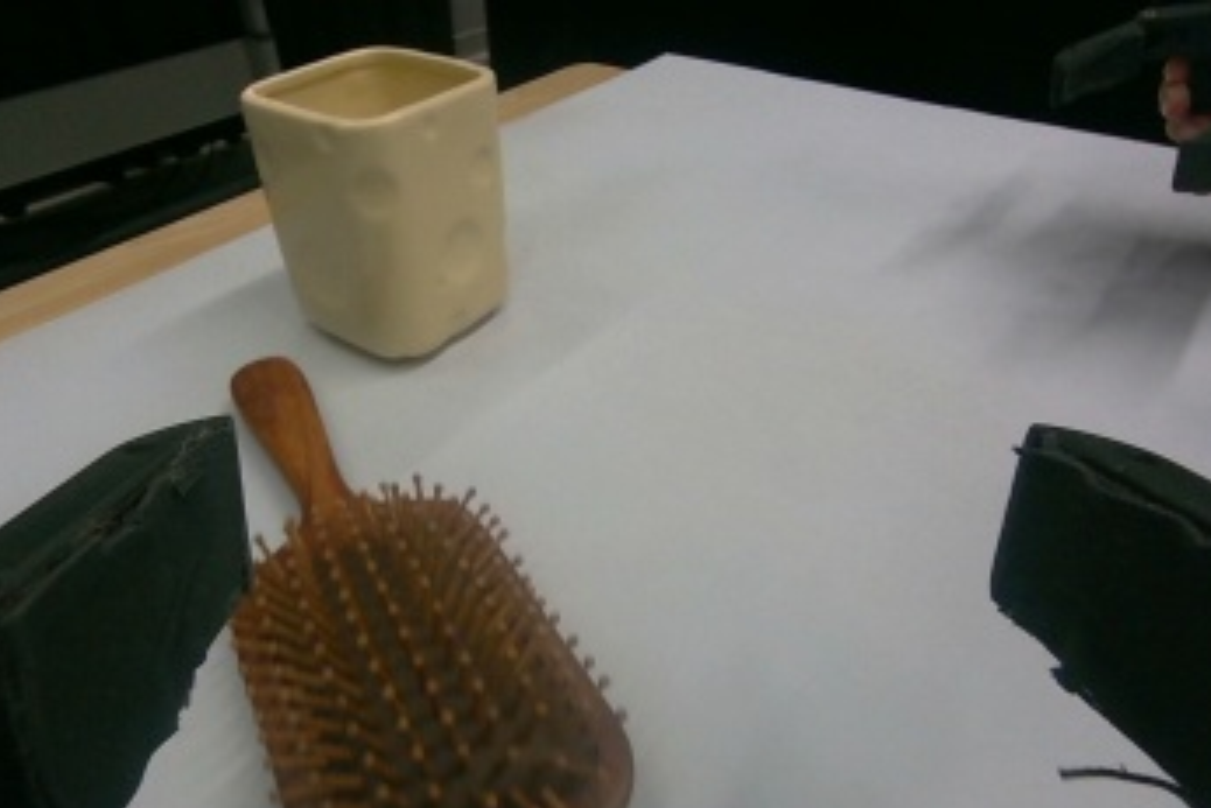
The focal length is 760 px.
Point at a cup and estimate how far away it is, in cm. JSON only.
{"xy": [372, 124], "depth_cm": 27.2}
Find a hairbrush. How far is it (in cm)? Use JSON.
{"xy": [442, 732], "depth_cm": 17.5}
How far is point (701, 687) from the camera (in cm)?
22.3
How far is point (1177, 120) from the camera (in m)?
0.361
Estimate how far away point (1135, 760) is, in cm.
20.3
